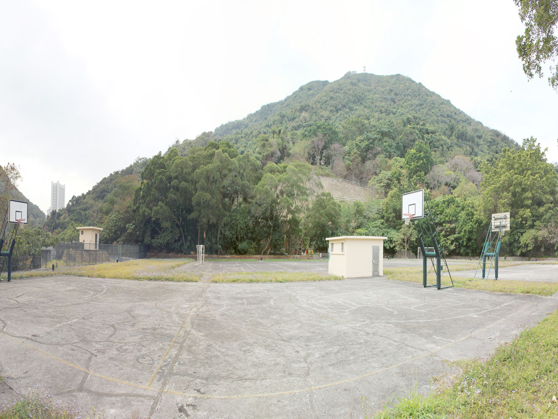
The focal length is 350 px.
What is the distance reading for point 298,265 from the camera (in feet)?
81.3

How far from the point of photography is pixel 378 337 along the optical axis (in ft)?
20.4

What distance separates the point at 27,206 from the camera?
14764 mm

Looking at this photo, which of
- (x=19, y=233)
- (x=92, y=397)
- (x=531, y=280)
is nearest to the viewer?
(x=92, y=397)

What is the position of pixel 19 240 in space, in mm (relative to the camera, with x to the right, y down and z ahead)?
(-15354, 1841, 18802)

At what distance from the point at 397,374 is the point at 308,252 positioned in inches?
1295

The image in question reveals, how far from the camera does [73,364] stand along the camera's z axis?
4172mm

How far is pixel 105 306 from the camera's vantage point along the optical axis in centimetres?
787

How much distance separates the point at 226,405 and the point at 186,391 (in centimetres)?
54

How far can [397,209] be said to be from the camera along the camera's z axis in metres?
43.8

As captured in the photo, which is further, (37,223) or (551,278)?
(37,223)

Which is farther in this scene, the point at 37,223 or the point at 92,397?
the point at 37,223

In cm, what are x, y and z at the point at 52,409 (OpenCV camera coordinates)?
(-205, 180, 292)

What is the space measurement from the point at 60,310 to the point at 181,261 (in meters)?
19.2

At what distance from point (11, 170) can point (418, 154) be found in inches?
2121

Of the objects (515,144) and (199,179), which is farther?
(515,144)

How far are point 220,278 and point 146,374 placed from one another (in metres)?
10.2

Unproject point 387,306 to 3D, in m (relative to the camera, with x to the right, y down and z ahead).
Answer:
(2.55, 2.38, 9.20)

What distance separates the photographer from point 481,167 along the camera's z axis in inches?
1909

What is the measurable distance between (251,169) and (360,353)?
1230 inches

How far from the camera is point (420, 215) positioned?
12.6m

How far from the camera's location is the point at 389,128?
7594 centimetres

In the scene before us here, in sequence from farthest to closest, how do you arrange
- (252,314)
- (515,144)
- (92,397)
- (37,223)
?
(515,144) → (37,223) → (252,314) → (92,397)
